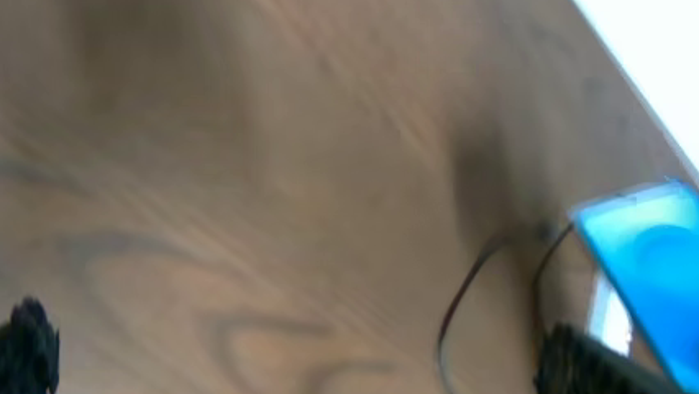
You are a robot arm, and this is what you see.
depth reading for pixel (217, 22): 367 mm
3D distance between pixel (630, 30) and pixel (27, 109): 731 mm
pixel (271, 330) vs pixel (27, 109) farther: pixel (271, 330)
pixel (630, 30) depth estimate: 728 mm
